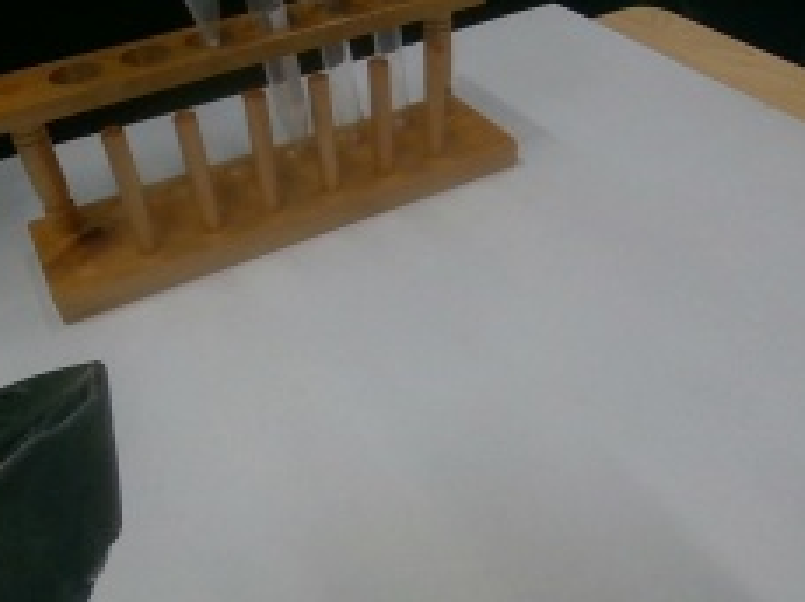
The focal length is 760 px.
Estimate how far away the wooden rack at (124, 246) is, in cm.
35.8
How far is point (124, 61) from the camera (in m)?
0.327
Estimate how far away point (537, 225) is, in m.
0.370
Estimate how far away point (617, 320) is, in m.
0.318
